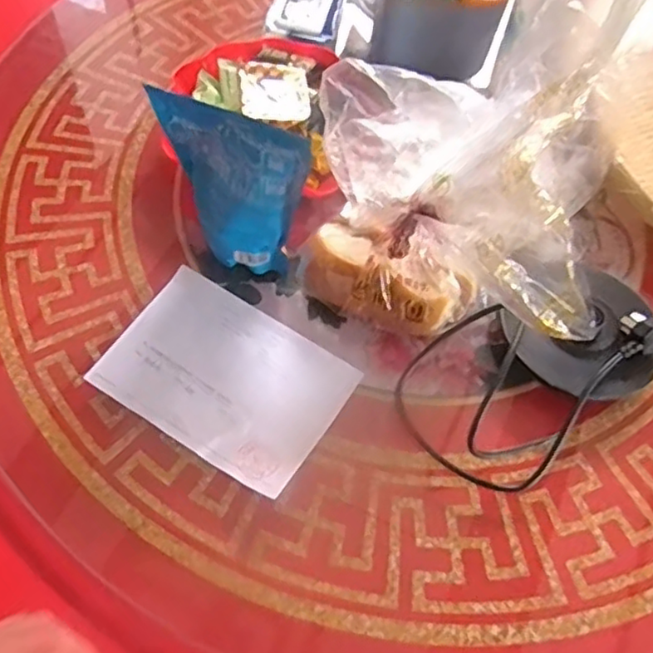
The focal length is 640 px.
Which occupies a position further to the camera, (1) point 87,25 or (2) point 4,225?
(1) point 87,25

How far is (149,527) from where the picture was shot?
1.747ft

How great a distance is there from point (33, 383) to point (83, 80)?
411 millimetres

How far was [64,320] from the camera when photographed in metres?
0.621

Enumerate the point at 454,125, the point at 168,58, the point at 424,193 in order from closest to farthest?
the point at 424,193
the point at 454,125
the point at 168,58

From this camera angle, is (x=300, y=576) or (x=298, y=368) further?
(x=298, y=368)

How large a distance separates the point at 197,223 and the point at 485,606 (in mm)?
440

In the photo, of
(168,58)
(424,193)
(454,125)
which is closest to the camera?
(424,193)

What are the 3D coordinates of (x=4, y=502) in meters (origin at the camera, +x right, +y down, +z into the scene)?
(-0.277, 0.151, 0.533)

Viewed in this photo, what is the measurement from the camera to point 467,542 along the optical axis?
1.813 feet

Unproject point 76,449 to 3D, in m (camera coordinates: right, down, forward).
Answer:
(-0.224, 0.110, 0.559)

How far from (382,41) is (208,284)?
35.1 cm

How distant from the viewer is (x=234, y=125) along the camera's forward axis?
517 mm

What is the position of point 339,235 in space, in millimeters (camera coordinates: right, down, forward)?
(11, -83, 591)

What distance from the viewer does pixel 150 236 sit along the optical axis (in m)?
0.896

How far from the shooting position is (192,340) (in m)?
0.603

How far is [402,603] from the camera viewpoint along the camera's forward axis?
52.3 cm

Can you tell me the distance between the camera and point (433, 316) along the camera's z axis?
0.577 meters

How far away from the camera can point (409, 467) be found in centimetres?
57.7

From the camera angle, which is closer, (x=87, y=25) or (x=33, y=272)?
(x=33, y=272)

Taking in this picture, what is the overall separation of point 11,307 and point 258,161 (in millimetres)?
302

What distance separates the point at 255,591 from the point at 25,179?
0.503m

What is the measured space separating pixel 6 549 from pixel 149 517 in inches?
4.76
